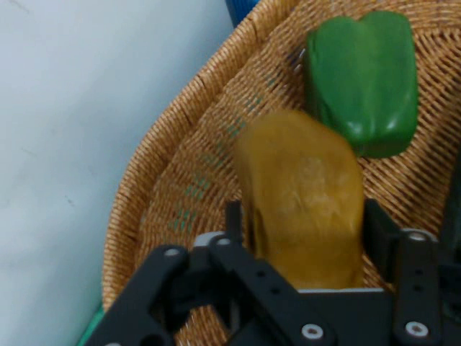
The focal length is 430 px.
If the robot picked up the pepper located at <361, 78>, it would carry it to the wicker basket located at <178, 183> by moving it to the left in the frame.
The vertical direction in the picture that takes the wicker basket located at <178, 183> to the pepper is up.
